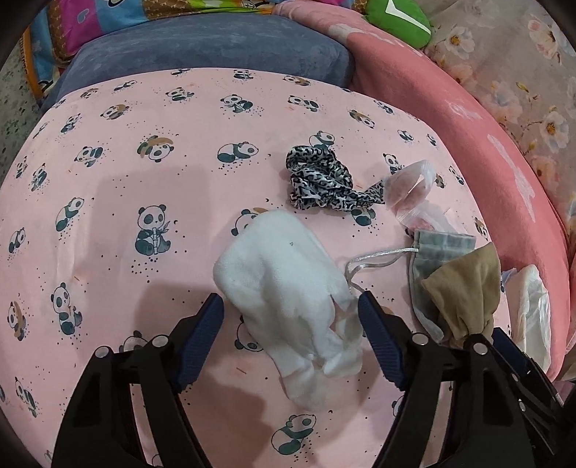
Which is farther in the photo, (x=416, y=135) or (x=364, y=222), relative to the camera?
(x=416, y=135)

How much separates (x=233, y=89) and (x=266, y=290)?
8.43 inches

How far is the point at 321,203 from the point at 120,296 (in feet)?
0.456

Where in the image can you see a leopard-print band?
(319, 178)

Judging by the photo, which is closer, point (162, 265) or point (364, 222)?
point (162, 265)

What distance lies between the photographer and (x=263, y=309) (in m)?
0.106

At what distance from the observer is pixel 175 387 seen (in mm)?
56

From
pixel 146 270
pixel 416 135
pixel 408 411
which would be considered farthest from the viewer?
pixel 416 135

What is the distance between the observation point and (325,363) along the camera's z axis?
0.104 metres

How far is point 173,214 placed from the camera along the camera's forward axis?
131mm

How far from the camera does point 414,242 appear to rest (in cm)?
15.7

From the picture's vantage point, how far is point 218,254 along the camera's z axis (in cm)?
12.7

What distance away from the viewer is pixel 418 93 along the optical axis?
1.157ft

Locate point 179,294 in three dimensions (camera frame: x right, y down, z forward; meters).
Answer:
(-0.060, 0.033, 0.112)

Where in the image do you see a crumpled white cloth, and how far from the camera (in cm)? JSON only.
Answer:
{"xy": [282, 288], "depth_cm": 10.1}

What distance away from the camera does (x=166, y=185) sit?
0.138 metres

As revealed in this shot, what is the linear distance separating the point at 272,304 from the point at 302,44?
21.90 inches

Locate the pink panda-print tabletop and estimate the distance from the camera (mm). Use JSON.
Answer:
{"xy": [139, 178], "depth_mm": 136}

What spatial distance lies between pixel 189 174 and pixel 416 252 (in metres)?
0.177

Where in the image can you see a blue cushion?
[213, 46]

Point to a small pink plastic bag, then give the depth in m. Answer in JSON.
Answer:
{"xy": [407, 182], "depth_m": 0.155}

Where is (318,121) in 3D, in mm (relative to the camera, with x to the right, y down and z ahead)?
(30, -114, 206)
